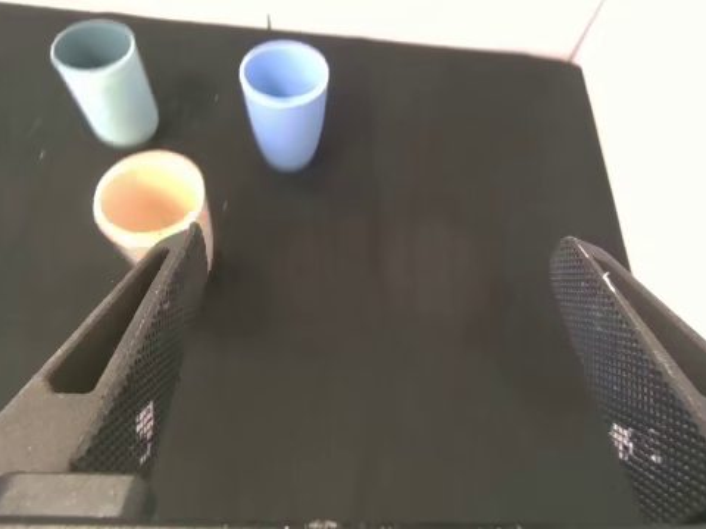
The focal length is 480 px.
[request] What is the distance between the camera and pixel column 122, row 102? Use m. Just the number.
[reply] 0.443
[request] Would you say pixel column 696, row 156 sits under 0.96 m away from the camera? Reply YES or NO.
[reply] YES
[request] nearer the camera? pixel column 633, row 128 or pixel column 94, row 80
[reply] pixel column 94, row 80
